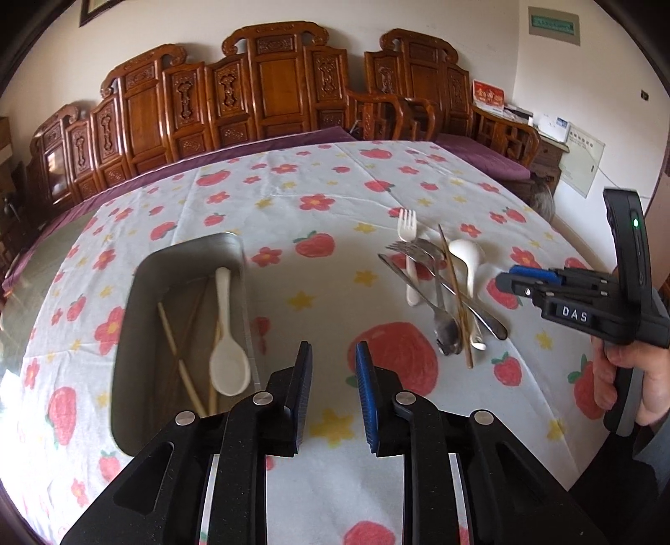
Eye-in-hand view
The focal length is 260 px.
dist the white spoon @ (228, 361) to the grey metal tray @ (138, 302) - 11.6cm
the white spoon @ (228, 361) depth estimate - 19.2cm
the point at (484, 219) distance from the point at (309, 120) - 106.1cm
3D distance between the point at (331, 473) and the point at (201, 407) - 11.3cm
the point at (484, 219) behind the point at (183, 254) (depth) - 12.4cm
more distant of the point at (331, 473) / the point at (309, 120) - the point at (309, 120)
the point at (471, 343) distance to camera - 20.7cm
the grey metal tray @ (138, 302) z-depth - 20.0cm
